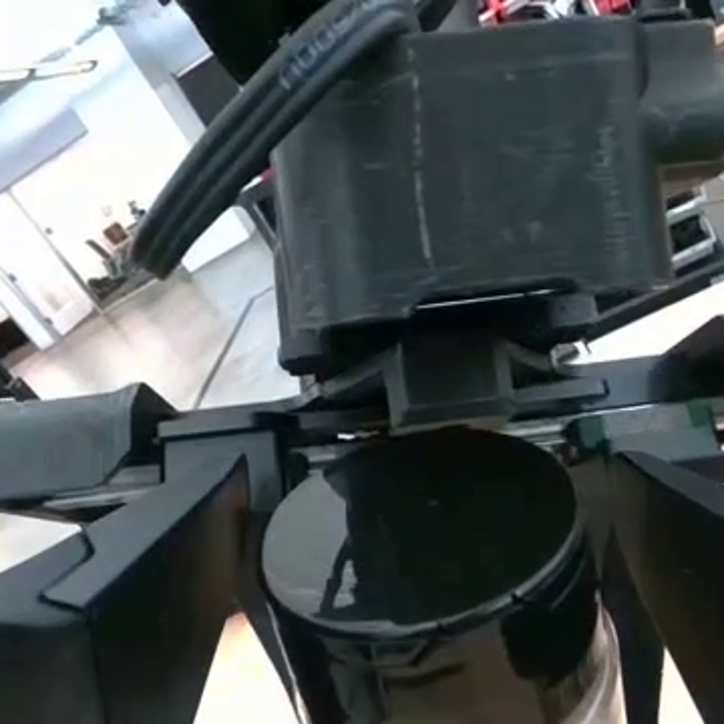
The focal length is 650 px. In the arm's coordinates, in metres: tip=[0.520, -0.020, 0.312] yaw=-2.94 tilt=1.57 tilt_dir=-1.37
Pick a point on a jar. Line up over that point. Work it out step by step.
Jar: at (423, 554)
Where the gripper would land: (429, 478)
Gap right in the picture ≈ -0.002 m
Gap up in the picture ≈ -0.023 m
Picture right, in the arm's axes = (cos(yaw), sin(yaw)) = (cos(-2.94), sin(-2.94)) = (-0.980, -0.200)
Picture up, in the arm's axes = (-sin(yaw), cos(yaw)) = (0.200, -0.980)
Move = gap right × picture right + gap up × picture up = -0.002 × (-0.980, -0.200) + (-0.023) × (0.200, -0.980) = (-0.003, 0.023) m
Target = tip + move = (0.520, -0.020) + (-0.003, 0.023) = (0.517, 0.003) m
Distance to move = √((-0.003)² + 0.023²) = 0.023 m
Lined up before the move (within 0.02 m)? 0.023 ≥ 0.02, so no
